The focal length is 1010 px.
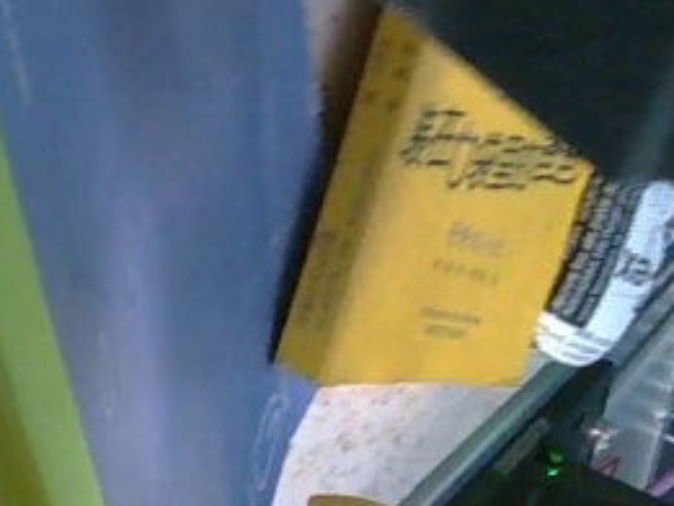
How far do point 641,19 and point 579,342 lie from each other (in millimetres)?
280

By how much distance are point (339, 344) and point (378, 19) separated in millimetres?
72

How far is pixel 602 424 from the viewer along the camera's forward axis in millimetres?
546

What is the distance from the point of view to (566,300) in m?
0.34

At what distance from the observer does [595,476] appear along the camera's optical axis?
0.42 meters

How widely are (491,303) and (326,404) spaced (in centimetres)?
6.2

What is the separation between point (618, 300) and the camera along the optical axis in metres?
0.35

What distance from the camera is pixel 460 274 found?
27.6 cm

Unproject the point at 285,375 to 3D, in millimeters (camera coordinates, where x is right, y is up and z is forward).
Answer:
(-12, -27, 228)

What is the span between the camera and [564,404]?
46.5 cm

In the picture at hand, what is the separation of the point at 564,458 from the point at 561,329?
11.4 centimetres

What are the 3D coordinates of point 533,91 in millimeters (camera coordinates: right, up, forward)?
(16, 13, 85)

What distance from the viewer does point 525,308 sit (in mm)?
324

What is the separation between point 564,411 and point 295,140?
294 mm

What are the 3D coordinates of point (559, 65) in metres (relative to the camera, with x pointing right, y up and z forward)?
(0.017, 0.015, 0.082)

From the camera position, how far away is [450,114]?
239 mm

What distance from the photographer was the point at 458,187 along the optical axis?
0.26 m
